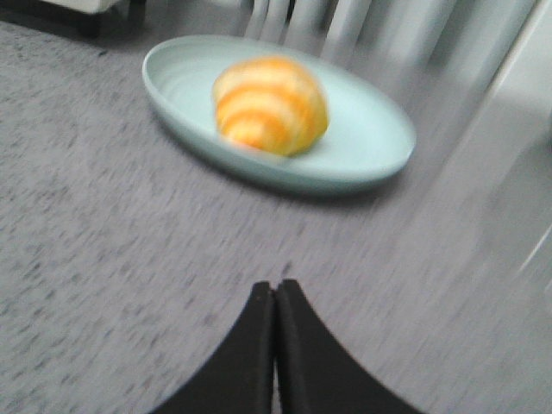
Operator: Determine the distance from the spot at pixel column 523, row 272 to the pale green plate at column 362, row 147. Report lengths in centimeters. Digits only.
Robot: 14.2
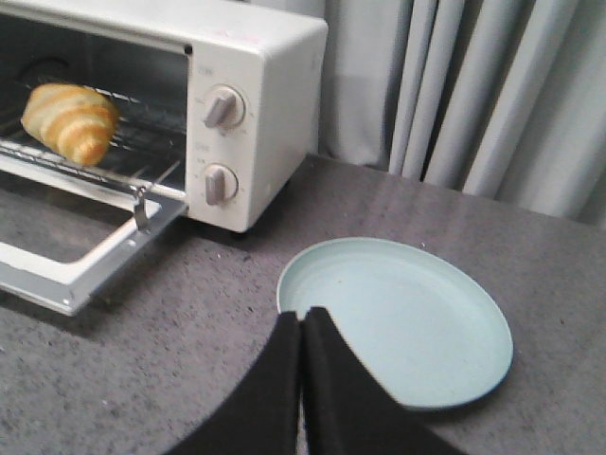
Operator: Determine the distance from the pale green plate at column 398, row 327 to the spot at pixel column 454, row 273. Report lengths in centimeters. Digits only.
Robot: 9.4
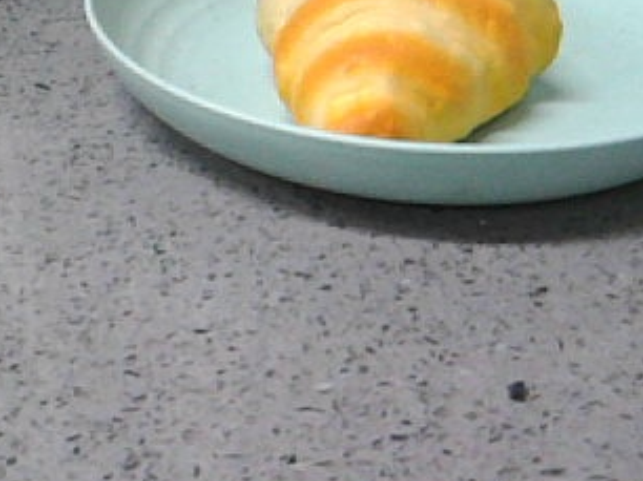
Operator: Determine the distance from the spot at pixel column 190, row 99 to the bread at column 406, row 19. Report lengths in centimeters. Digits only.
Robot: 5.8
